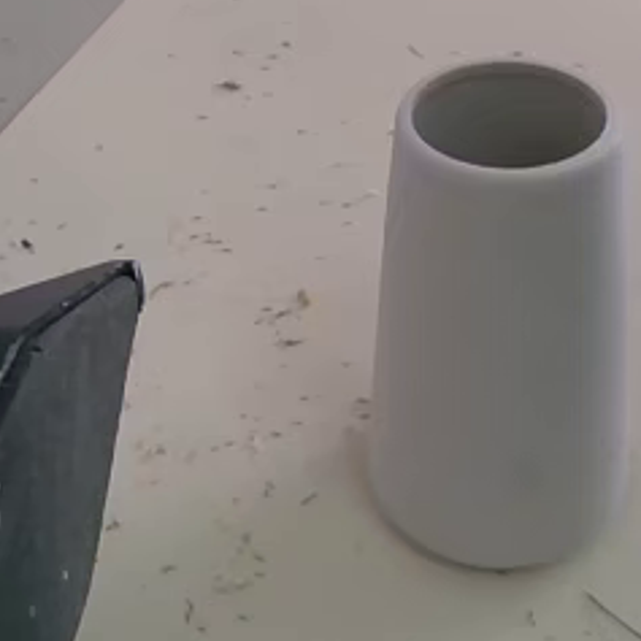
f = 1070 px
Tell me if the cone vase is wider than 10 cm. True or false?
False
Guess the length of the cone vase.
14.4 cm
